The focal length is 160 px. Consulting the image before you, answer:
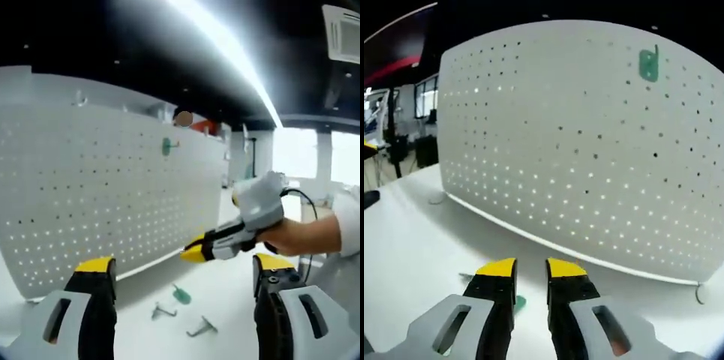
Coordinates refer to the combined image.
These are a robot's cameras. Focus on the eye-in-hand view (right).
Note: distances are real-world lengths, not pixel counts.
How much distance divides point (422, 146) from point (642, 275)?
273.9cm

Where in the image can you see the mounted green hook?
[649,65]

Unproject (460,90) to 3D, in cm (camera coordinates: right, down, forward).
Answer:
(-15.4, -17.3, 23.6)

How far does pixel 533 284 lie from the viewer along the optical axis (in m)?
0.197

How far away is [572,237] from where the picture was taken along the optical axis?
0.815 feet

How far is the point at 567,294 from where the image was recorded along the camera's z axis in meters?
0.063

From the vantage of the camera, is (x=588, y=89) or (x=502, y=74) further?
(x=502, y=74)

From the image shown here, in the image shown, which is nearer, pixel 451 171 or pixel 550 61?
pixel 550 61

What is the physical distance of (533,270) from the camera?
0.222 m

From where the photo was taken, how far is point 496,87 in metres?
0.209

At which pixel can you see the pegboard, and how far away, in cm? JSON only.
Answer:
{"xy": [588, 151], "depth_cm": 19.4}

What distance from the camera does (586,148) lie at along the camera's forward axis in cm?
19.3

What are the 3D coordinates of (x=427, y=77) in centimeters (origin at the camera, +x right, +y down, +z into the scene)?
(-368.1, -345.7, 329.4)

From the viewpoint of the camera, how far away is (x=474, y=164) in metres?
0.282

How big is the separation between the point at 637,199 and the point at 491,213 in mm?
268

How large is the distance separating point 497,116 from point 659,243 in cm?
32.4

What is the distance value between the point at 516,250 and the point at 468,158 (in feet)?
0.639

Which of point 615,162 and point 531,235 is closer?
point 615,162

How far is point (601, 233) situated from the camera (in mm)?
225
